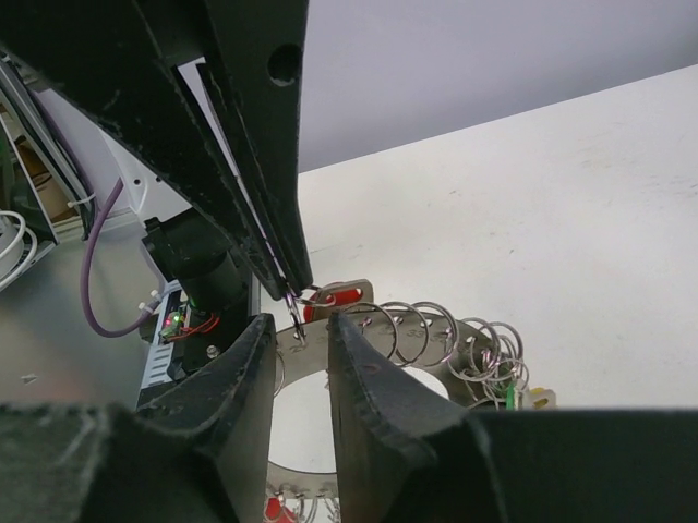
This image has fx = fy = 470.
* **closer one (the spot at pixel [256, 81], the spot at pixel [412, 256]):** spot at pixel [256, 81]
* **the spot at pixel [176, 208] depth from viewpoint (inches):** 17
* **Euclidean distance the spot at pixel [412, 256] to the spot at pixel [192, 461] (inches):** 19
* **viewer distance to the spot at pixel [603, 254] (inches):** 18
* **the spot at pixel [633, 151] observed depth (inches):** 23
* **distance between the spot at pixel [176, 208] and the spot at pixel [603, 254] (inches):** 16
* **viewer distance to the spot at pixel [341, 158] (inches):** 31
